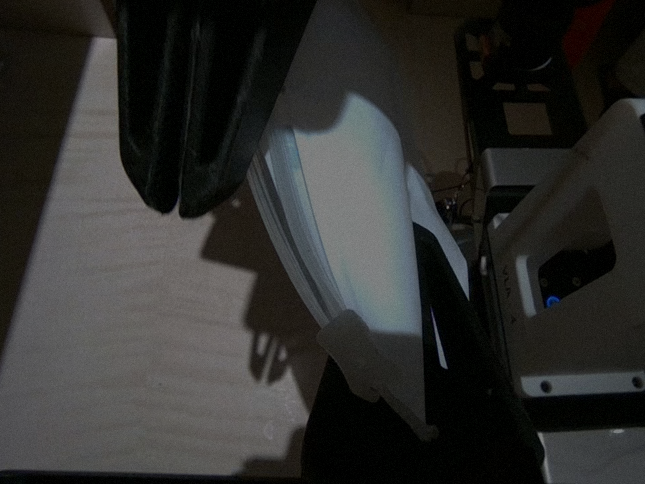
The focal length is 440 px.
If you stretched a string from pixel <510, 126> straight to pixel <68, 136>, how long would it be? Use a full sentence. A string stretched from pixel <510, 126> to pixel <68, 136> would measure 463 millimetres.
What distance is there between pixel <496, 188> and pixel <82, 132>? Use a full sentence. Pixel <496, 188> and pixel <82, 132> sit about 398 millimetres from each other.
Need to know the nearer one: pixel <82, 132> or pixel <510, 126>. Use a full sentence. Between pixel <510, 126> and pixel <82, 132>, the nearer to the camera turns out to be pixel <82, 132>.
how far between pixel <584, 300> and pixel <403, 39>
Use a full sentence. In the real scene, pixel <584, 300> and pixel <403, 39> are separated by 1325 millimetres, point to point.
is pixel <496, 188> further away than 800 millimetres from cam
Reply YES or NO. NO
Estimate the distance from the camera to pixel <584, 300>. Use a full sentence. The distance between the camera and pixel <584, 300> comes out to 300 millimetres.
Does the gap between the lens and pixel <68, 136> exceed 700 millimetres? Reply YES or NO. NO
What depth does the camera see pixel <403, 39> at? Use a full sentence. The z-distance from the camera to pixel <403, 39> is 1419 millimetres.
